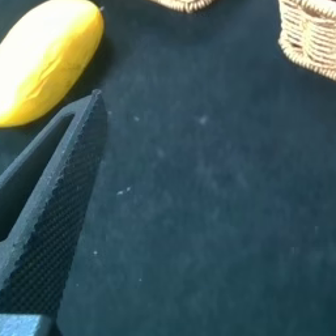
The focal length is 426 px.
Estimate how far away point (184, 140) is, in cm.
29.1
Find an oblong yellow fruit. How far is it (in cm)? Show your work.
Location: (38, 62)
Edge pixels: (2, 40), (72, 86)
Apparent size = √((72 − 2)² + (86 − 40)²) = 84 px
Physical size ≈ 6.0 cm
Depth = focal length × physical size ÷ apparent size = 426 × 6.0 ÷ 84 = 30.4 cm
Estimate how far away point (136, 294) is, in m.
0.249
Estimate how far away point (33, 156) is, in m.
0.094
